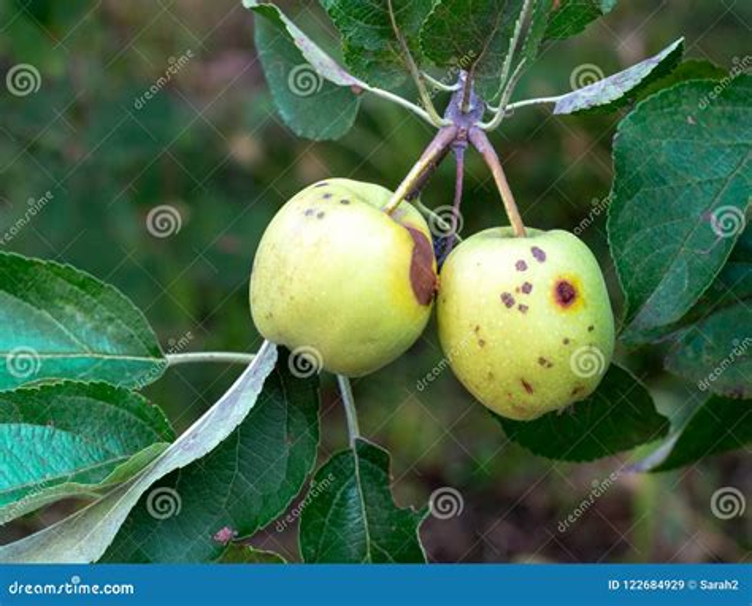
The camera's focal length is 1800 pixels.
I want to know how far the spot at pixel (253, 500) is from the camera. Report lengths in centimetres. ~61.3 centimetres.
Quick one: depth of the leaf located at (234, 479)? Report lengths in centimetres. ~60.8 centimetres.
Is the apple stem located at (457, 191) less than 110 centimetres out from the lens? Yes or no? Yes.
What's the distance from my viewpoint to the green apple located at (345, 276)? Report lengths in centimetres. ~53.8 centimetres.
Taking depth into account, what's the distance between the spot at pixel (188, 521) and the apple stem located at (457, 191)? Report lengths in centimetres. ~14.3 centimetres.
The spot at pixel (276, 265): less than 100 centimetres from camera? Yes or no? Yes.
